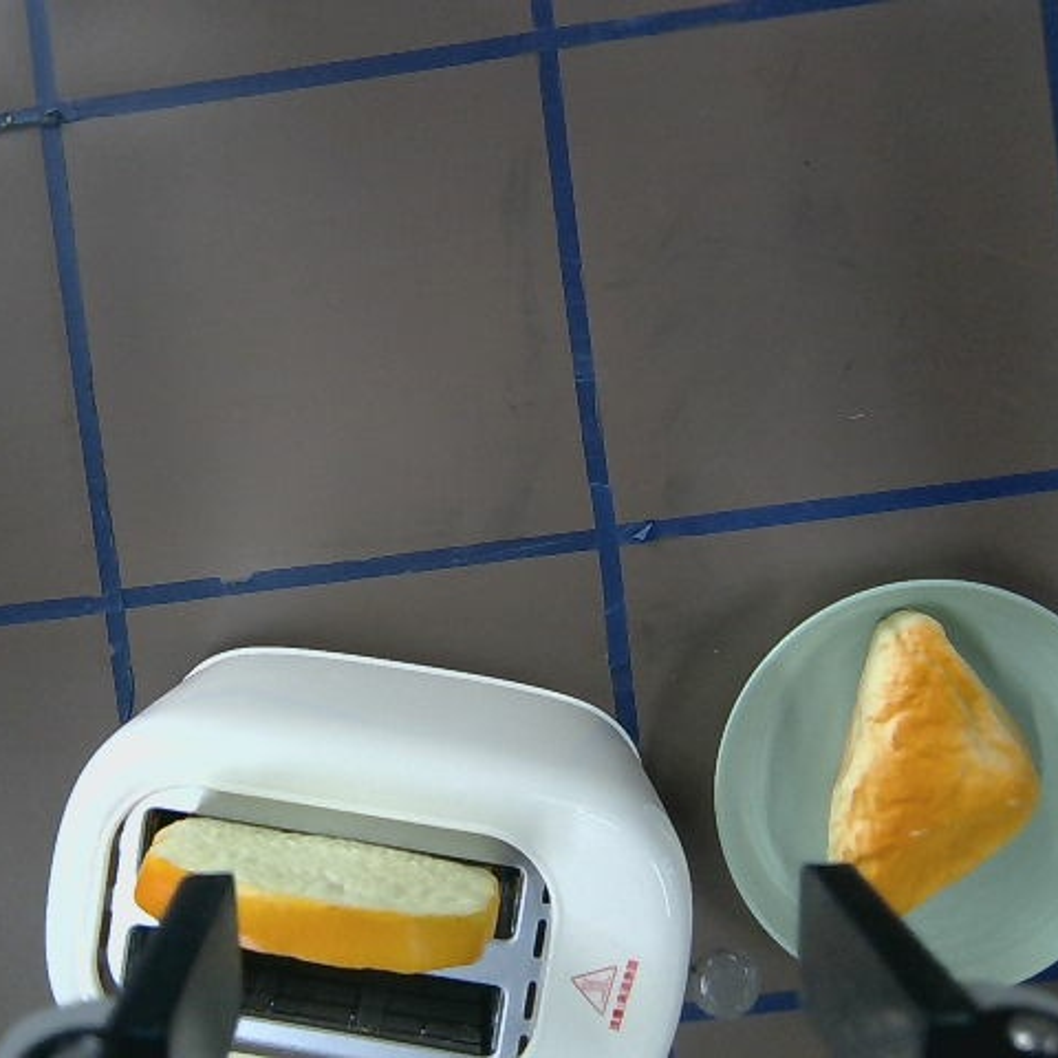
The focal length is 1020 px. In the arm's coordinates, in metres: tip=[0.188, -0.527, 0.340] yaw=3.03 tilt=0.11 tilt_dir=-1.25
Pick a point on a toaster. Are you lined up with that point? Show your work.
Toaster: pixel (508, 776)
Going straight down, the gripper lands at: (498, 654)
Error right in the image ≈ 0.002 m
Error up in the image ≈ -0.026 m
Image right, in the arm's axes = (cos(yaw), sin(yaw)) = (cos(3.03), sin(3.03)) = (-0.994, 0.111)
Image up, in the arm's axes = (-sin(yaw), cos(yaw)) = (-0.111, -0.994)
Move = error right × image right + error up × image up = 0.002 × (-0.994, 0.111) + (-0.026) × (-0.111, -0.994) = (0.001, 0.026) m
Target = tip + move = (0.188, -0.527) + (0.001, 0.026) = (0.189, -0.501) m
Distance to move = √(0.001² + 0.026²) = 0.026 m
Lined up (within 0.02 m)? 0.026 ≥ 0.02, so no
